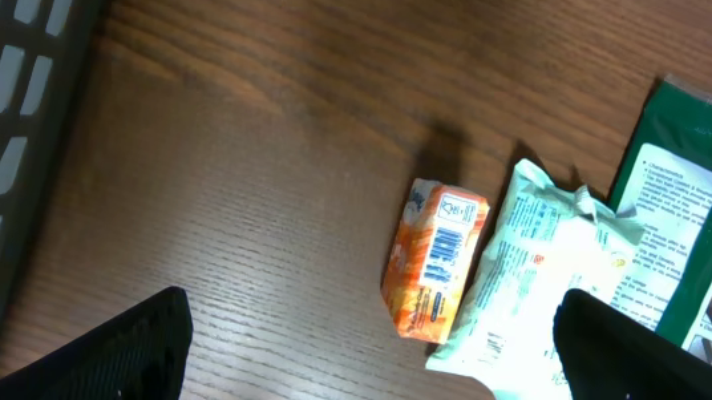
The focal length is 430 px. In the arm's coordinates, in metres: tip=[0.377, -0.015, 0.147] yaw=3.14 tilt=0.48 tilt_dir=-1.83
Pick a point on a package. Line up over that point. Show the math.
Package: pixel (444, 213)
Where the gripper would land: (333, 219)
Offset right in the image ~ 0.050 m
Offset up in the image ~ 0.010 m
Image right, in the arm's axes = (cos(yaw), sin(yaw)) = (cos(3.14), sin(3.14)) = (-1.000, 0.002)
Image up, in the arm's axes = (-sin(yaw), cos(yaw)) = (-0.002, -1.000)
Move = offset right * image right + offset up * image up = 0.050 * (-1.000, 0.002) + 0.010 * (-0.002, -1.000) = (-0.050, -0.010) m
Target = tip + move = (0.377, -0.015) + (-0.050, -0.010) = (0.327, -0.025) m
Distance to move = sqrt((-0.050)**2 + (-0.010)**2) = 0.051 m
Already lined up (within 0.02 m)? 0.051 >= 0.02, so no
